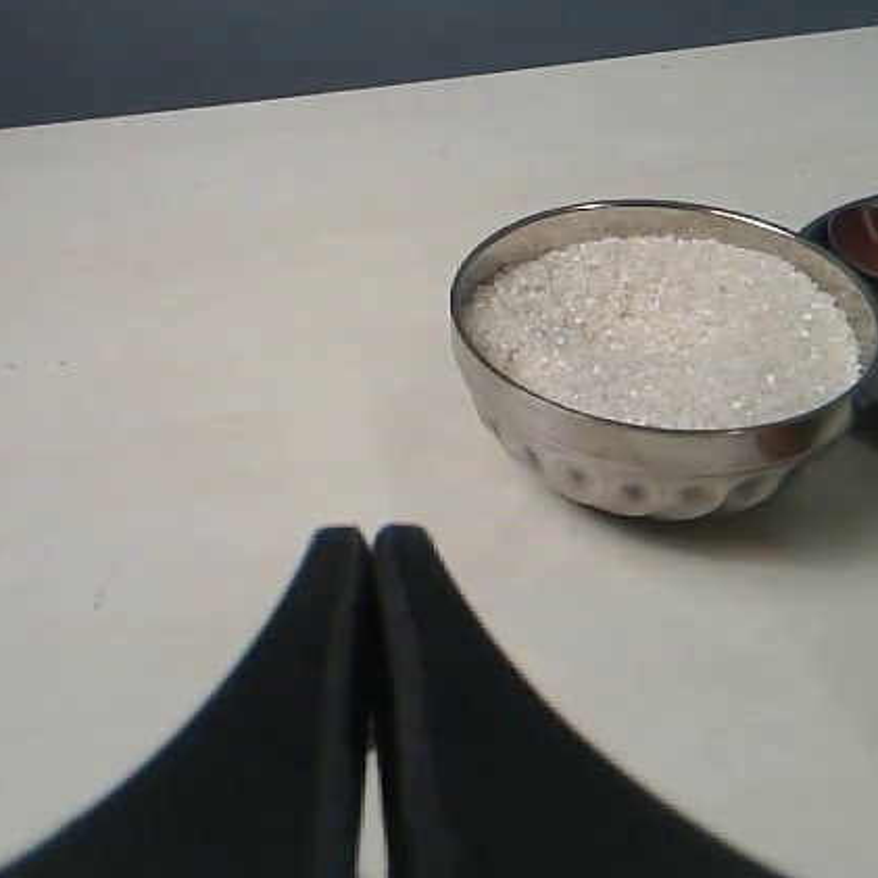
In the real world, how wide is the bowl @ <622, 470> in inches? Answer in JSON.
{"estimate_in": 4.9}
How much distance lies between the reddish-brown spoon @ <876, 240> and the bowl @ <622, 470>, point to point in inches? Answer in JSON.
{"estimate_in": 9.1}
